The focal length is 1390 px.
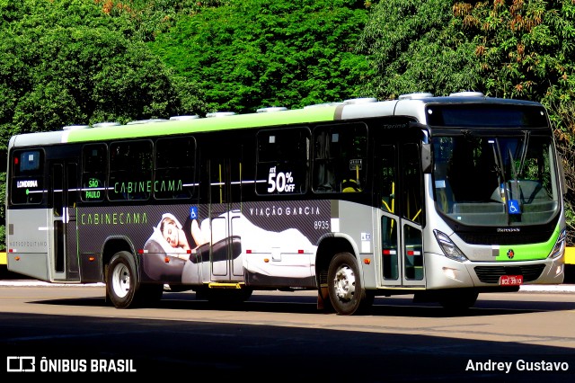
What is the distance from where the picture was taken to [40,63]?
61.3 m

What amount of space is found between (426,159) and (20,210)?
11087 mm

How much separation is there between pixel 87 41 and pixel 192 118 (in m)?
37.4

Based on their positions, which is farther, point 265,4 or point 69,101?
point 265,4

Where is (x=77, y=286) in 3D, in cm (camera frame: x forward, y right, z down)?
(3944, -595, 269)

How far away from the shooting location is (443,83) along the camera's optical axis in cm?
5006

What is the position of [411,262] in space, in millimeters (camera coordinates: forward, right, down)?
(20328, 1807, 1045)

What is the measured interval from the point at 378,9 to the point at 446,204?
135 feet

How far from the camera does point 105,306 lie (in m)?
26.9

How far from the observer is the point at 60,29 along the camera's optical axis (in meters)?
62.0

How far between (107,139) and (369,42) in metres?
37.2

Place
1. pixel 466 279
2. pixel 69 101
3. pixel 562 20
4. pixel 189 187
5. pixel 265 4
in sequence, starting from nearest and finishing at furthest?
pixel 466 279 → pixel 189 187 → pixel 562 20 → pixel 69 101 → pixel 265 4

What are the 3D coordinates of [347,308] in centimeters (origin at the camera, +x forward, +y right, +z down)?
(2123, 91, 179)

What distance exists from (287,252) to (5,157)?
41.4 meters

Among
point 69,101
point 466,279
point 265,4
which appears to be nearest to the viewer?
point 466,279

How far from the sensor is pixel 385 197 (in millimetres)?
20656

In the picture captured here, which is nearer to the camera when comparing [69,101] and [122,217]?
[122,217]

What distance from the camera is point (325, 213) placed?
21.6 metres

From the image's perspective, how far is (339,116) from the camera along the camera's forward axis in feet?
71.2

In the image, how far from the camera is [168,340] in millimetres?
16500

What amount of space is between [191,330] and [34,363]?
16.3 ft

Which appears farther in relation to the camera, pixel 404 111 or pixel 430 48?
pixel 430 48

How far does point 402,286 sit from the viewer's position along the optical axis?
2044 cm
